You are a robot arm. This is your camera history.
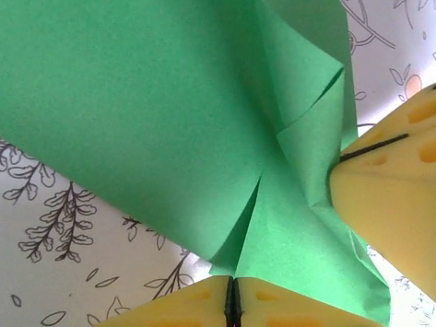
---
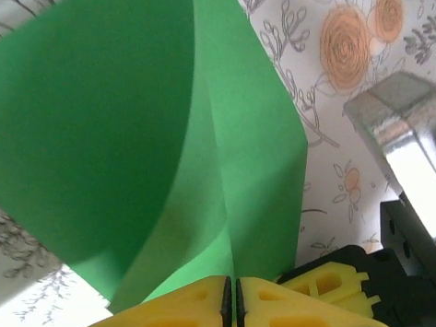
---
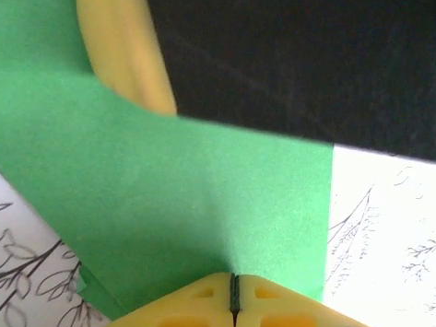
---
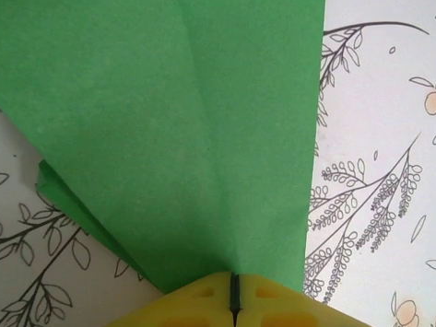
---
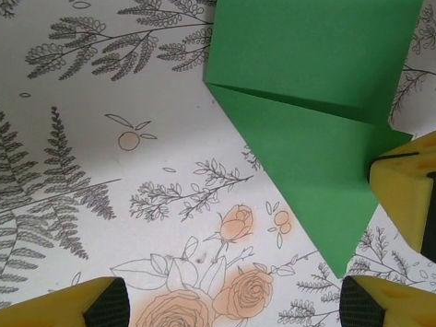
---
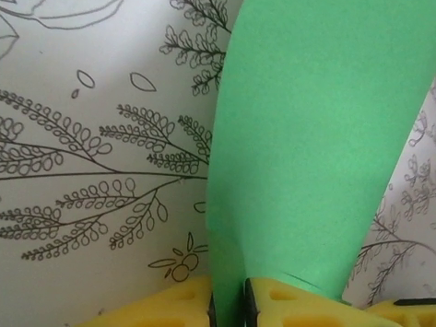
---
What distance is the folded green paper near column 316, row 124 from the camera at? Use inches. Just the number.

4.2

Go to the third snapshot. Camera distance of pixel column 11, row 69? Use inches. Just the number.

2.8

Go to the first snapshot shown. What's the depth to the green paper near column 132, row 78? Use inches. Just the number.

3.5

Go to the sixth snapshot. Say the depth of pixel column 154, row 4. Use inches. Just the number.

3.4

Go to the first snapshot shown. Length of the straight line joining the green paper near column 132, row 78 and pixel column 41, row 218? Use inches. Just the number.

1.6

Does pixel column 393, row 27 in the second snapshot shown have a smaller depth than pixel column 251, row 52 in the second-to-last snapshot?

No.

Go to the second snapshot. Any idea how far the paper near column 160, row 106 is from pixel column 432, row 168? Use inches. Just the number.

3.1

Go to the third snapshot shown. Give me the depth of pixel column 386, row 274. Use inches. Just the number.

4.9

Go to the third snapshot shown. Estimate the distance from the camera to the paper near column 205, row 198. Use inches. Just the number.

3.6

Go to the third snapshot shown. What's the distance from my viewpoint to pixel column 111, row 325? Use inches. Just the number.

2.6

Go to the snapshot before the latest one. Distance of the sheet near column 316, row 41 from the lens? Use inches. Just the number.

6.5

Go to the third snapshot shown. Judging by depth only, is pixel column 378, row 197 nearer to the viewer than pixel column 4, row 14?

No.

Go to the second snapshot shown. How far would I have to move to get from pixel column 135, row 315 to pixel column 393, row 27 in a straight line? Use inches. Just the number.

7.6

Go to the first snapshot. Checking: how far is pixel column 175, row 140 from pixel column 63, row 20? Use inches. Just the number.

1.5

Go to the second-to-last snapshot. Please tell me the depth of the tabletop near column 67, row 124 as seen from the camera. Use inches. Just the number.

5.5

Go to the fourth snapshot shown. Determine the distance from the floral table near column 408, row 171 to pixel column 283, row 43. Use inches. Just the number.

2.5

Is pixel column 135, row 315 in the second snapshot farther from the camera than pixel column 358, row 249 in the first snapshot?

No.

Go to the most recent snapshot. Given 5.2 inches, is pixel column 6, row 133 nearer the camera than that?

Yes.

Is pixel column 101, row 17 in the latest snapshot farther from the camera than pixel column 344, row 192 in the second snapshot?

No.

